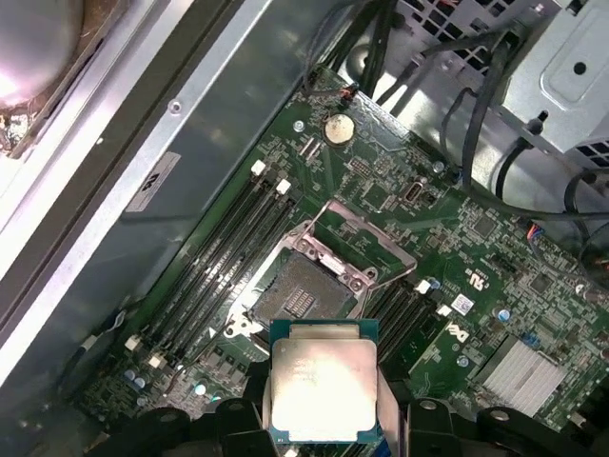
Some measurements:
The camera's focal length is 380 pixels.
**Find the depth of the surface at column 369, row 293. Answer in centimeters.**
27

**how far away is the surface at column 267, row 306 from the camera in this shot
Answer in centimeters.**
27

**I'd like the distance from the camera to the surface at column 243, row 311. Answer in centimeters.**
27

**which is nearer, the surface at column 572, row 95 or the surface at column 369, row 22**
surface at column 572, row 95

